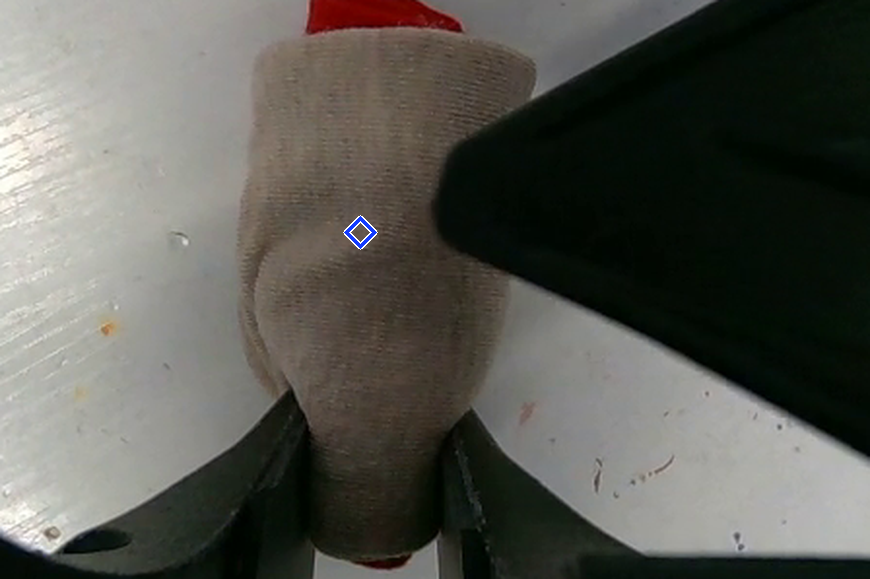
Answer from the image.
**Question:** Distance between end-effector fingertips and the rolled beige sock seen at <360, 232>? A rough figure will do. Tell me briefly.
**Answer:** 48 millimeters.

